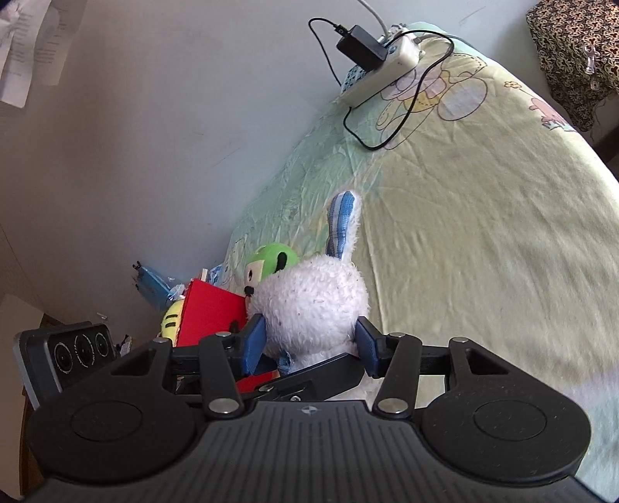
is the rabbit @ column 309, row 294 further away than 0.065 meters from cam
Yes

hey which is further back, point column 502, row 291 or the yellow plush @ column 172, row 321
yellow plush @ column 172, row 321

Tell me by how much point column 150, row 204 is farther from the camera than the green plush @ column 271, row 259. Report lengths in m. Just the number.
0.479

How far does the camera sit from the red box @ column 212, row 313? Report lengths in m. Just the number.
0.342

